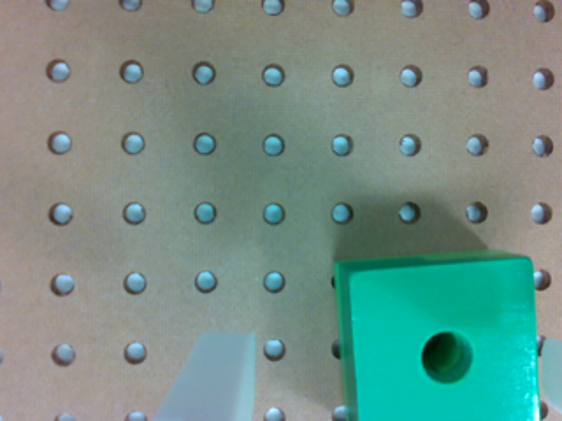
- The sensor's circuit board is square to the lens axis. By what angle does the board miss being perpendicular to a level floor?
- 86°
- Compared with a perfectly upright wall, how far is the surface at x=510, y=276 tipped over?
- 88°
